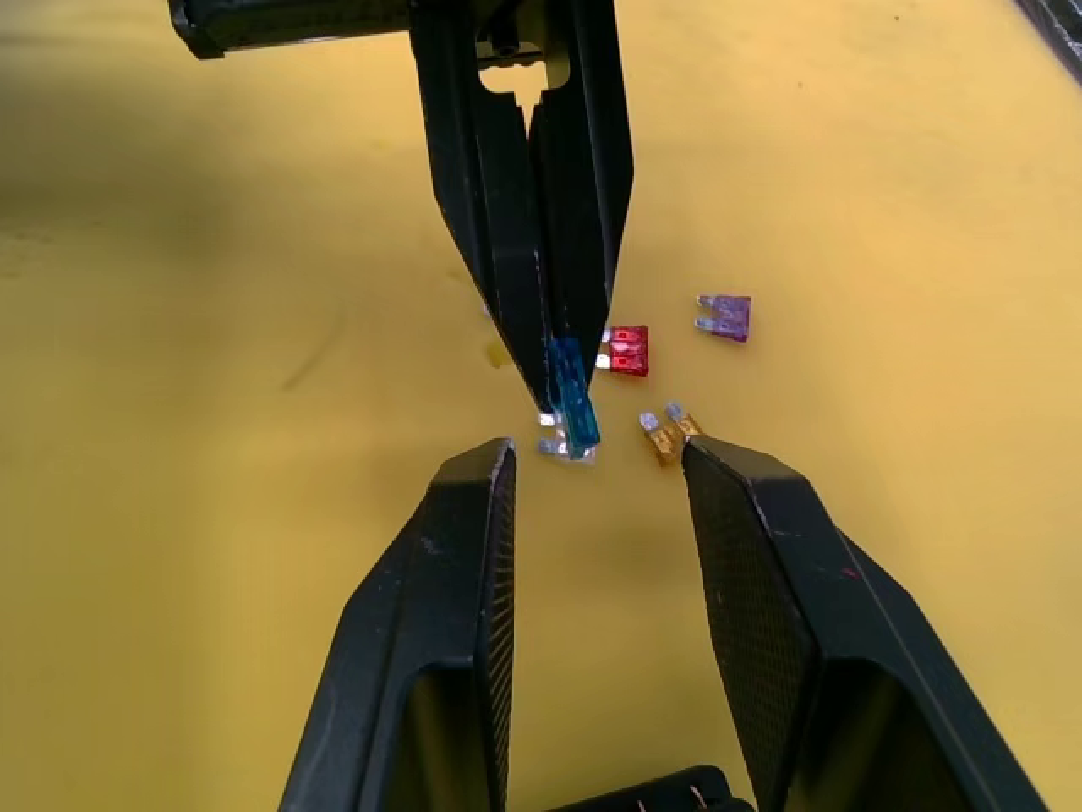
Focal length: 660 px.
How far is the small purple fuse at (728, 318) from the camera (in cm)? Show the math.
True span ≈ 1.8 cm
Edges: (700, 317), (749, 320)
Span in the image = √((749 - 700)² + (320 - 317)²) = 49 px
Distance = focal length × true span / span in the image = 660 × 1.8 / 49 = 24.2 cm
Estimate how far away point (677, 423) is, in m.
0.21
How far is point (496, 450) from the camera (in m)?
0.09
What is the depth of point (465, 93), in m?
0.10
